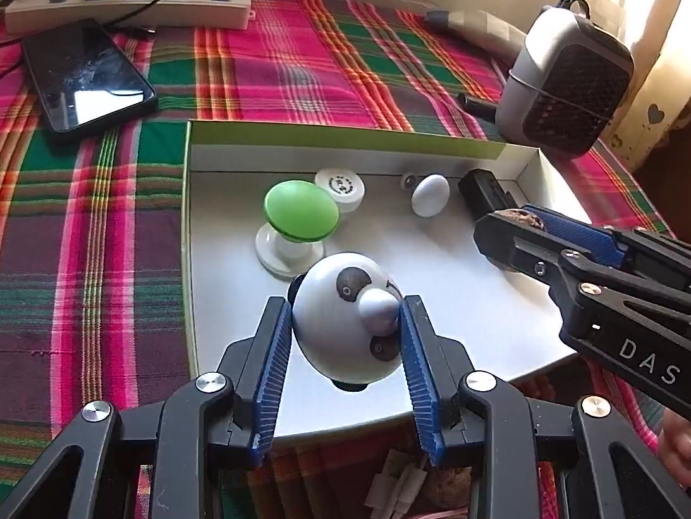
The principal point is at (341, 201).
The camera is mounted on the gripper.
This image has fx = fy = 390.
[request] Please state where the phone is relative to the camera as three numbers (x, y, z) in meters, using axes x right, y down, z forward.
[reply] (-0.172, -0.085, 0.213)
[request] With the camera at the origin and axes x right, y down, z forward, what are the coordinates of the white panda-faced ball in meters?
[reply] (0.000, 0.037, 0.114)
